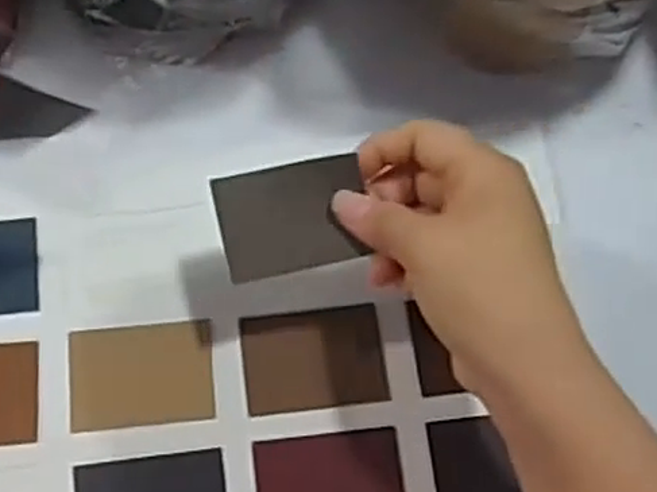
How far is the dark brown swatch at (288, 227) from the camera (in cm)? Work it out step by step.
Edge pixels: (216, 219), (362, 189)
Real size ~ 6.5 cm
Apparent size = sqrt((362 - 216)**2 + (219 - 189)**2) = 149 px
Focal length ~ 910 px
Distance = focal length * real size / apparent size = 910 * 6.5 / 149 = 39.7 cm
